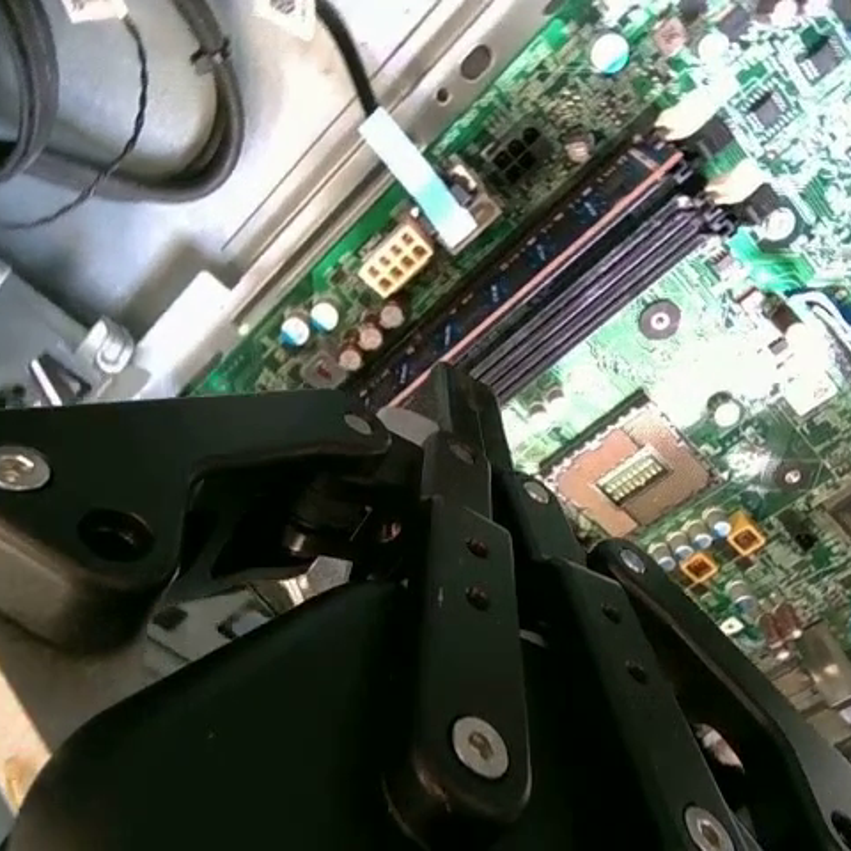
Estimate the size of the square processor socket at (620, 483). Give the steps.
Actual size: about 4.0 cm
Endpoints: (586, 514), (678, 433)
Apparent size = sqrt((678 - 586)^2 + (514 - 433)^2) = 123 px
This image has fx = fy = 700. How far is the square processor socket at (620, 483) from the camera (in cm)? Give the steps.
Depth = focal length * actual size / apparent size = 700 * 4.0 / 123 = 22.8 cm
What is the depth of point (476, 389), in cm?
15.3
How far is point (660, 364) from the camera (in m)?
0.209
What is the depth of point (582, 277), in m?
0.190
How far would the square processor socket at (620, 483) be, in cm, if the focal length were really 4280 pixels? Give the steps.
Depth = focal length * actual size / apparent size = 4280 * 4.0 / 123 = 139.2 cm
